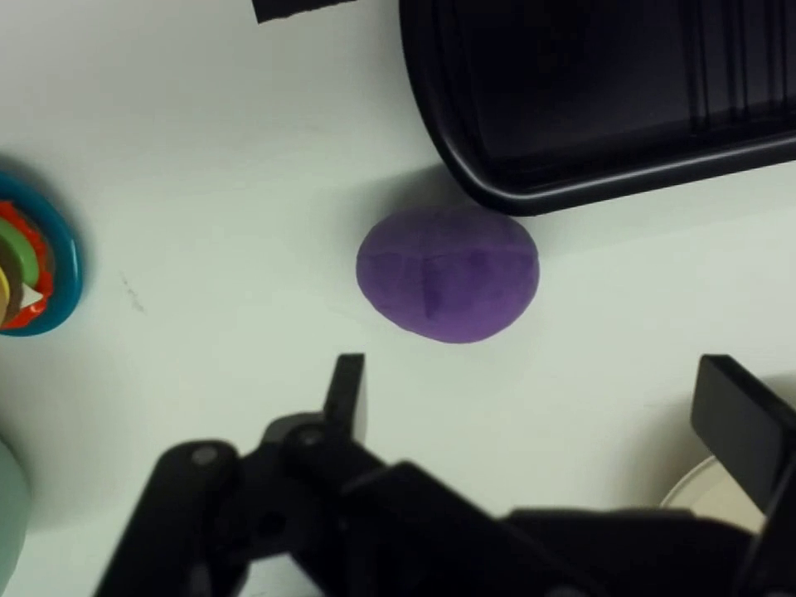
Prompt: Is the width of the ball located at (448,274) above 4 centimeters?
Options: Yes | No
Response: Yes

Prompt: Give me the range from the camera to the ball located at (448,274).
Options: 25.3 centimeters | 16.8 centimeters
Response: 25.3 centimeters

